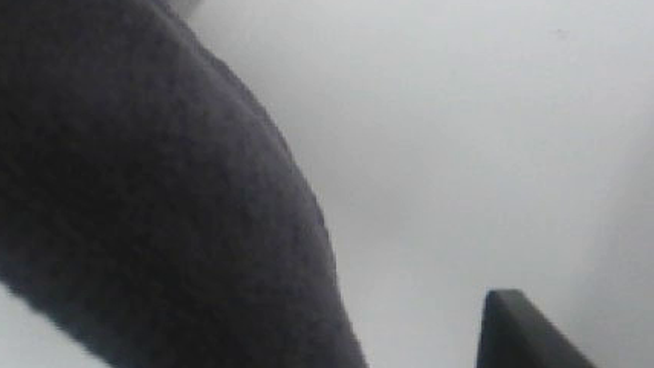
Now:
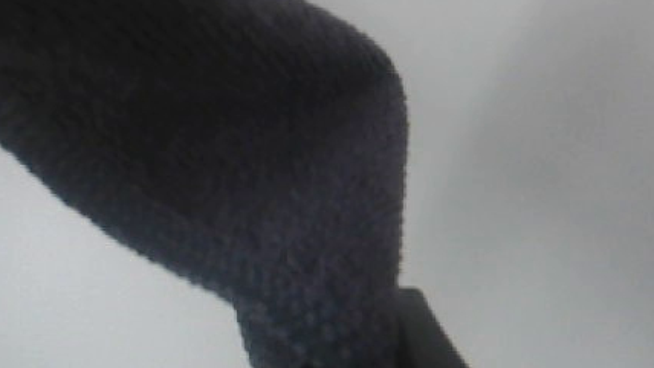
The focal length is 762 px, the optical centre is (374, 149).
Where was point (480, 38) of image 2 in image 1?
[534, 239]
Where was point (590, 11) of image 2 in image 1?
out of view
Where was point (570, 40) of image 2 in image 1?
[639, 236]
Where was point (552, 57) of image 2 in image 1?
[620, 256]
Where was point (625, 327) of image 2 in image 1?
out of view
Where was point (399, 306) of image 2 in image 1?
on the gripper
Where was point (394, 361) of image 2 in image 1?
on the gripper
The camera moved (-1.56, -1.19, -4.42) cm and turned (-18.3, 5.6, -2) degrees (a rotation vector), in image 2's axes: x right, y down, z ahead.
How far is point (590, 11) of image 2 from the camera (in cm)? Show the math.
Same point in image 1: out of view, so can't triangulate
Depth by eye: about 36.9 cm
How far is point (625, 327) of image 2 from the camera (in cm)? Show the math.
Same point in image 1: out of view, so can't triangulate
Depth by eye: about 33.3 cm
